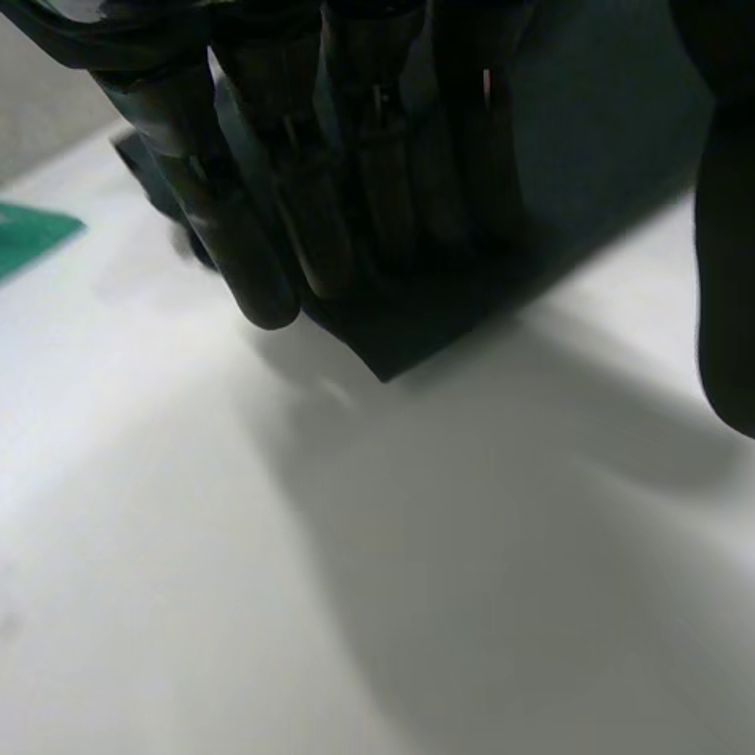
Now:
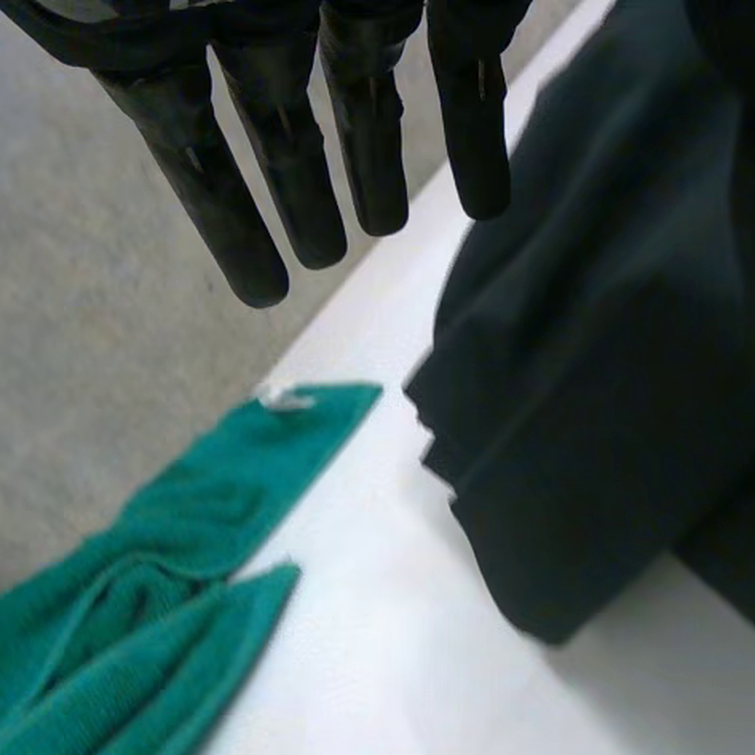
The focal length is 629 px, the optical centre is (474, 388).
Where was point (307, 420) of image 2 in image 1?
out of view
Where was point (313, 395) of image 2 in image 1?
[7, 212]
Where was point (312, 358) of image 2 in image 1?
[47, 184]
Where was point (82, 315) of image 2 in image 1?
out of view
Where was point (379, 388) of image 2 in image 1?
[79, 223]
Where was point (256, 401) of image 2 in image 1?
out of view
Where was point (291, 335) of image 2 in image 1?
[41, 157]
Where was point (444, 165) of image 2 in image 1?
hidden
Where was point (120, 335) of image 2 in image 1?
out of view
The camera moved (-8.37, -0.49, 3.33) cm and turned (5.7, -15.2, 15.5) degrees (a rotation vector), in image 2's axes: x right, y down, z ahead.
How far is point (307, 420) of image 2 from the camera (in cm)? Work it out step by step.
In image 1: out of view, so can't triangulate
Estimated depth ≈ 41.1 cm
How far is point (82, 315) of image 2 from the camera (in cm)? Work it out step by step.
In image 1: out of view, so can't triangulate
Estimated depth ≈ 58.2 cm
